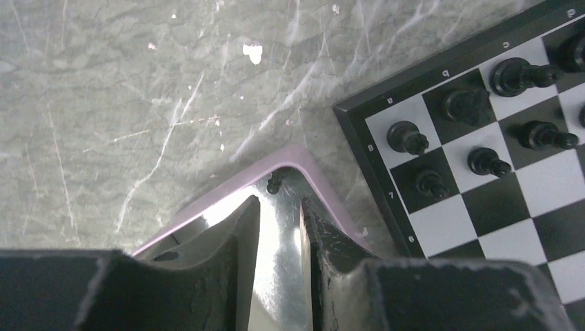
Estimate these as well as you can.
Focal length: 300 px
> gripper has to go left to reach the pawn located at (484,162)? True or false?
False.
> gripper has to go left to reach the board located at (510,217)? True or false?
False.
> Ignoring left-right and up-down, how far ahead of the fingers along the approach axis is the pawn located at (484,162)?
I'd say 0.02 metres.
